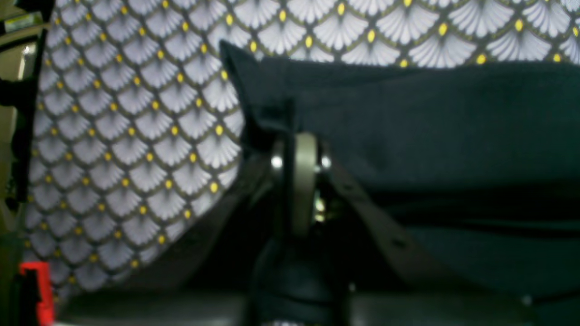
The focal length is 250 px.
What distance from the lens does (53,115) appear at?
0.211 meters

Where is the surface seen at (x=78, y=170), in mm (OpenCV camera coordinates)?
(-179, 4, 201)

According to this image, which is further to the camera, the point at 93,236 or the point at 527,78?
the point at 93,236

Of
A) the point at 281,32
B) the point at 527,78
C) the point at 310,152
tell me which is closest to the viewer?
the point at 310,152

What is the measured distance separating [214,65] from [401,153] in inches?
5.54

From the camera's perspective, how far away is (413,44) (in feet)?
0.478

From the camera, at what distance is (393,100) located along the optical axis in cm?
14.1

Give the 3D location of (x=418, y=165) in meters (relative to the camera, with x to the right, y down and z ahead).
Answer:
(0.067, 0.000, 0.133)

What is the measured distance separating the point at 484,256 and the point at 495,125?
0.225 ft

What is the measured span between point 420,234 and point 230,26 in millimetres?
185

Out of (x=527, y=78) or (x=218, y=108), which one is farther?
(x=218, y=108)

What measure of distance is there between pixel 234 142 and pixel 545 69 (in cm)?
17.9

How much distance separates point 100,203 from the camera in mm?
194

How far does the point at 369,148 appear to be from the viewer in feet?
0.462

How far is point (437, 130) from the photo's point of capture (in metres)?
0.134

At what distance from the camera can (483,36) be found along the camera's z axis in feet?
0.449

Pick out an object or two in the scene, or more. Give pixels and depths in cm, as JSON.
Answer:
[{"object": "T-shirt", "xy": [430, 127], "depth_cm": 13.5}]

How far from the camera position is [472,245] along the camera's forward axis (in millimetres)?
130
